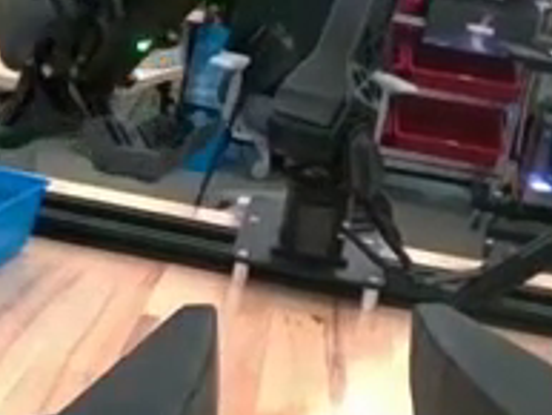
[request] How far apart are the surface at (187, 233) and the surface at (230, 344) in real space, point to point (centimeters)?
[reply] Around 20.4 centimetres.
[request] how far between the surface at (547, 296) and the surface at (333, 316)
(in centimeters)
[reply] 21.1 centimetres or so.
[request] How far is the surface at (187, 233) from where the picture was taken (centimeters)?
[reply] 82.0 centimetres from the camera.
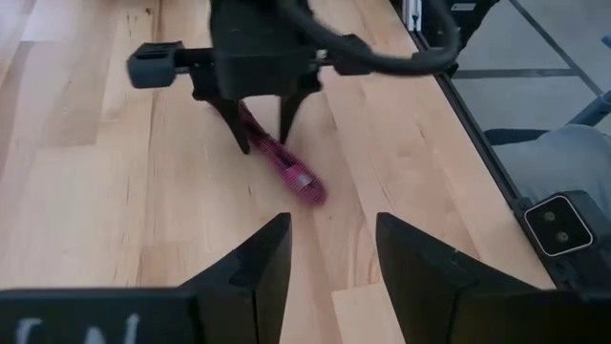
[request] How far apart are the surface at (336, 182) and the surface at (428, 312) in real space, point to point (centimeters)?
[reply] Around 22.2 centimetres.
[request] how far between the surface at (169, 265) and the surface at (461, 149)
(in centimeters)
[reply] 30.6 centimetres or so.
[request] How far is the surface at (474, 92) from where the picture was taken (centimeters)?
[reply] 154.4 centimetres from the camera.
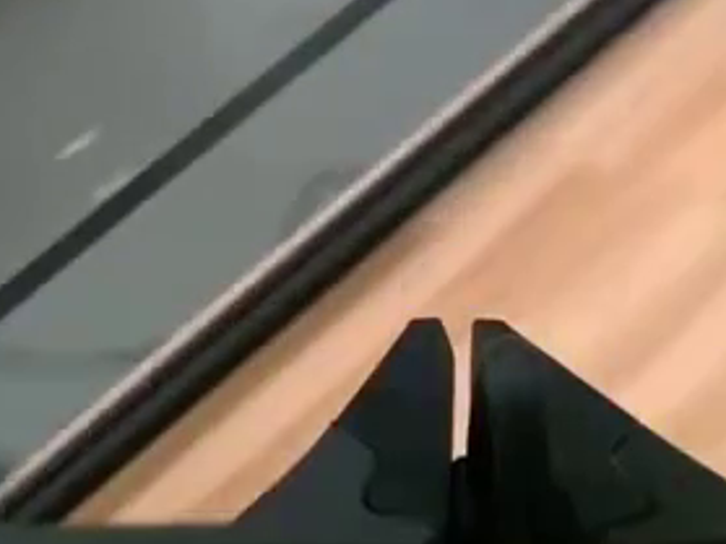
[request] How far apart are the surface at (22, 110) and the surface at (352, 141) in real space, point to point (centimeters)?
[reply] Around 84.6 centimetres.
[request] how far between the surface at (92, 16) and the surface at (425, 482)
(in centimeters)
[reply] 216.0 centimetres or so.
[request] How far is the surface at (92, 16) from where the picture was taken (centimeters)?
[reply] 202.2 centimetres from the camera.
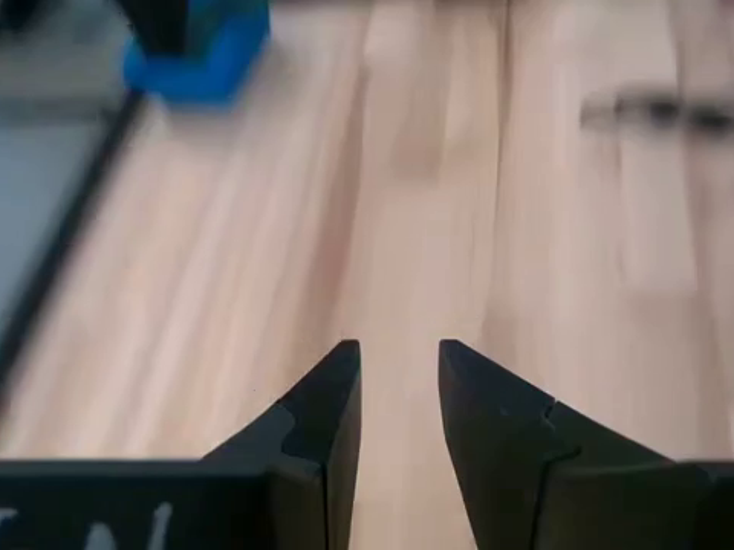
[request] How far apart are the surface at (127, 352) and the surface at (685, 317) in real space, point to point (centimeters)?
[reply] Around 41.1 centimetres.
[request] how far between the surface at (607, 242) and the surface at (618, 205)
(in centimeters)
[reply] 3.3 centimetres or so.
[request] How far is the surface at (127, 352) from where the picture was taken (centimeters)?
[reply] 40.0 centimetres from the camera.
